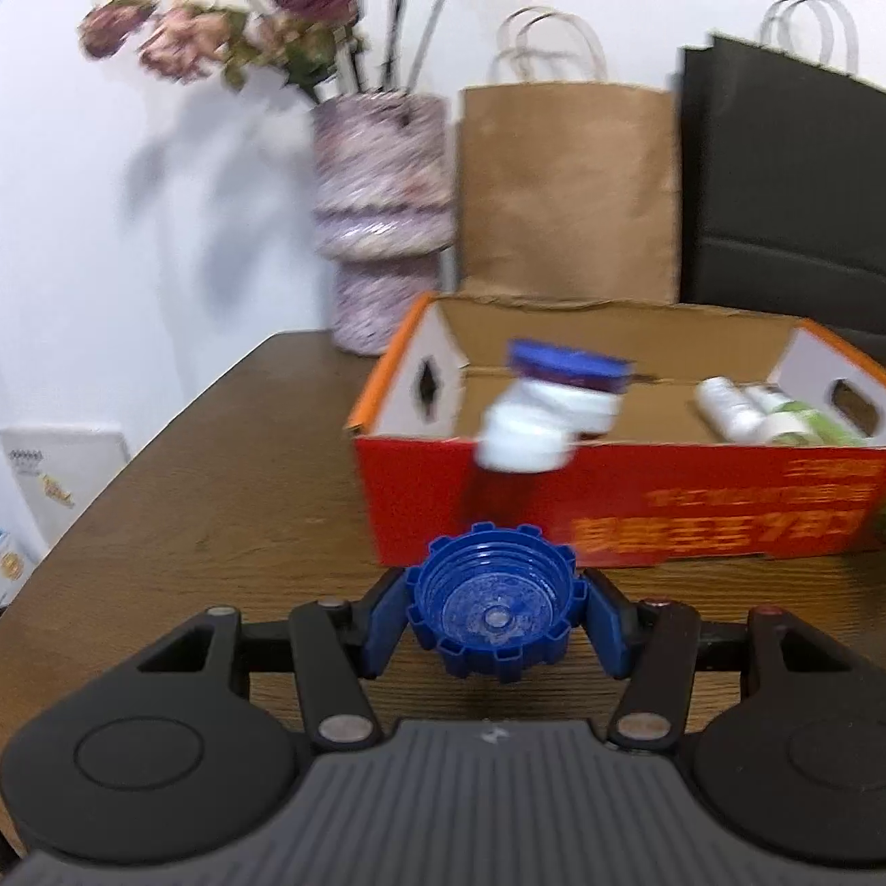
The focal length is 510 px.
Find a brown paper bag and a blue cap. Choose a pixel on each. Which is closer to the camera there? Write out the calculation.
Brown paper bag: at (569, 170), depth ≈ 40.5 cm
Blue cap: at (501, 598), depth ≈ 14.6 cm
Comparison: 14.6 < 40.5
Closer: blue cap
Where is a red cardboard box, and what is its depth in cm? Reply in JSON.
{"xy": [656, 490], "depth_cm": 19.7}
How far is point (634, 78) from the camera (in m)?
0.399
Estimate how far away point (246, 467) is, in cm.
29.4
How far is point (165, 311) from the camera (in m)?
0.550
